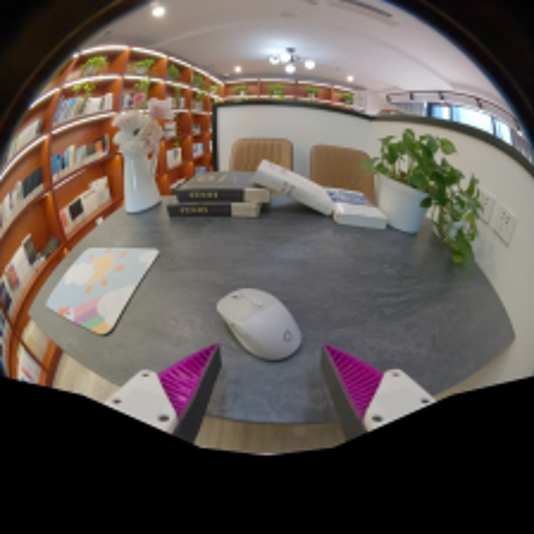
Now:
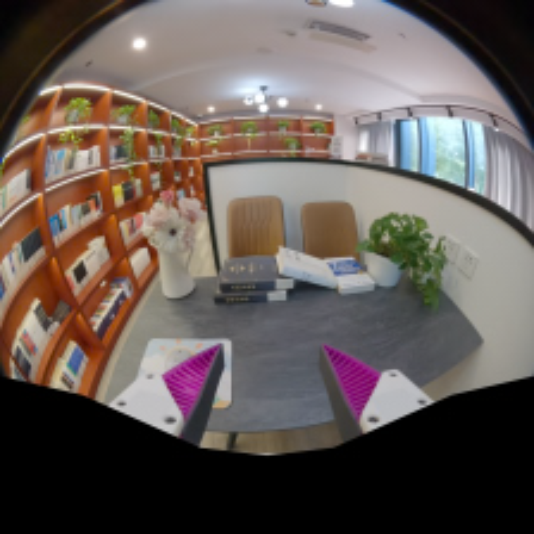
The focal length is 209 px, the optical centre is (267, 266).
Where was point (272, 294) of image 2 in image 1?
[238, 206]
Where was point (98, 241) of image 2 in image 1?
[101, 182]
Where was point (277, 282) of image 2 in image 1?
[247, 191]
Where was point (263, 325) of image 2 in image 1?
[210, 239]
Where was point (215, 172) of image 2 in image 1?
[224, 112]
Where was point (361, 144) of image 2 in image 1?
hidden
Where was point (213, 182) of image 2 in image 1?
[220, 122]
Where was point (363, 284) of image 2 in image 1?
[370, 217]
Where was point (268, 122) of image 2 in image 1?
[296, 87]
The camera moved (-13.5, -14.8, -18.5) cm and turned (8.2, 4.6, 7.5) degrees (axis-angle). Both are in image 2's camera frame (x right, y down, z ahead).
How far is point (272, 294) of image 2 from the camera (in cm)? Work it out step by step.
In image 1: (238, 206)
Lens distortion: small
Without the rotation = (238, 206) rotated by (-8.2, -4.6, -7.5) degrees = (216, 242)
Parallax in x = 216 - 272 = -56 px
Pixels from centre = 216 - 267 = -51 px
Depth = (focal length · move right - pixels from centre · move ahead) / parallax = (209 · (-13.5) - (-51) · (-18.5)) / (-56) = (-2821.5 - 943.5) / (-56) = -3765 / (-56) = 67.2 cm
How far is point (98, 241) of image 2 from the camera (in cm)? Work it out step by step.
In image 1: (101, 182)
Lens distortion: too large to triangulate
Estimated depth ≈ 140.7 cm
